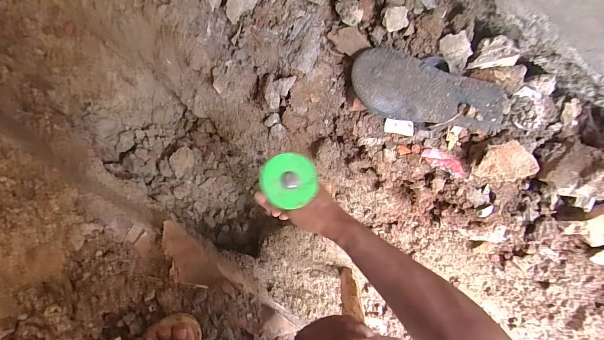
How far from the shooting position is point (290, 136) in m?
0.633

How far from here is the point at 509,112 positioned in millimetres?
563

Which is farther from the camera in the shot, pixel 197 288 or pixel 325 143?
pixel 325 143

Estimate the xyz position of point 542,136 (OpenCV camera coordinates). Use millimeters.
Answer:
(453, -63, 584)

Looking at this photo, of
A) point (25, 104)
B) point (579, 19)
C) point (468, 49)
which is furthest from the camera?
point (25, 104)

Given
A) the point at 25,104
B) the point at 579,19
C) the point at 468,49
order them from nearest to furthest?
the point at 579,19 → the point at 468,49 → the point at 25,104

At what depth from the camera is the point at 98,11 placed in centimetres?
60.5

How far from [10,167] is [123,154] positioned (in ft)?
0.754

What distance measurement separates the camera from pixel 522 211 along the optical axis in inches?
23.16

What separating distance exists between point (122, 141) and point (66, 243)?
0.302 metres

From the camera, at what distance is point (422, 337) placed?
1.192ft

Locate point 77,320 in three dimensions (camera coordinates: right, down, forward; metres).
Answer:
(-0.328, 0.220, 0.453)

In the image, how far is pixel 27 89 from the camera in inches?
24.35

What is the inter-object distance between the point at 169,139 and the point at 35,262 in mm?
340

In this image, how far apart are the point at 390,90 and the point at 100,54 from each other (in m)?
0.670

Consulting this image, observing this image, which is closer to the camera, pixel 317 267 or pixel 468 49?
pixel 468 49

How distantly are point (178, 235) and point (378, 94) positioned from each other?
0.427m

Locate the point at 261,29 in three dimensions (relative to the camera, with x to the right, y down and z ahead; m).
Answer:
(-0.074, -0.256, 0.566)

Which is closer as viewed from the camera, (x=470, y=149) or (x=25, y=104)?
(x=470, y=149)

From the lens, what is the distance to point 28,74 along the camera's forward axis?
61.8 centimetres

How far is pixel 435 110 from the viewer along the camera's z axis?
0.531m

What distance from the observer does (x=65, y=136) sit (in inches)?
23.74

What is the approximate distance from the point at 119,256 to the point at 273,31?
0.462 meters
